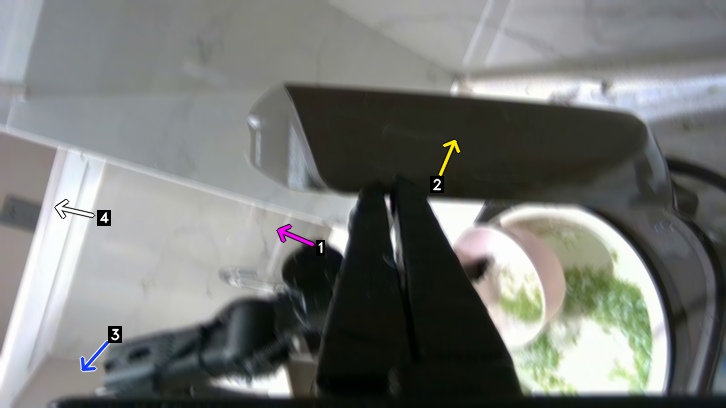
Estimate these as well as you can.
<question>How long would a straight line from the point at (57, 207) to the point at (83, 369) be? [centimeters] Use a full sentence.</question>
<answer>The real-world distance between the point at (57, 207) and the point at (83, 369) is approximately 54.9 centimetres.</answer>
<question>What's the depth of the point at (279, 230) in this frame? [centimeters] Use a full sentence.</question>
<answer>Relative to the camera, the point at (279, 230) sits at a depth of 133.8 centimetres.</answer>
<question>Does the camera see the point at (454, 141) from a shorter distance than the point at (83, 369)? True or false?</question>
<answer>True</answer>
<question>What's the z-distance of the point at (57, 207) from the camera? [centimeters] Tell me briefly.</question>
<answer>The camera depth at the point at (57, 207) is 93.6 centimetres.</answer>
